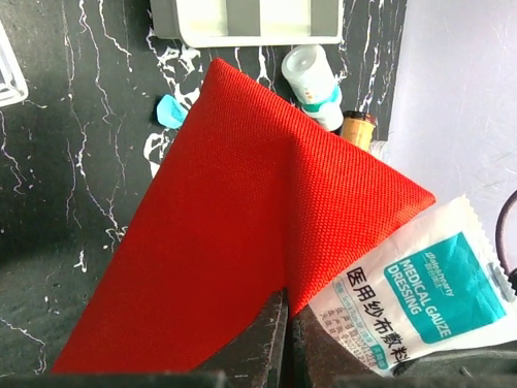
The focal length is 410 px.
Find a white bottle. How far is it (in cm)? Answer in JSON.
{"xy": [307, 69], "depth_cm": 39.5}
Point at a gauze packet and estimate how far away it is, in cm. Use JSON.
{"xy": [430, 291], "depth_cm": 14.9}
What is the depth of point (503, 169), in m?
0.691
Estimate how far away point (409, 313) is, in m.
0.154
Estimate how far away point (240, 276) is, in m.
0.156
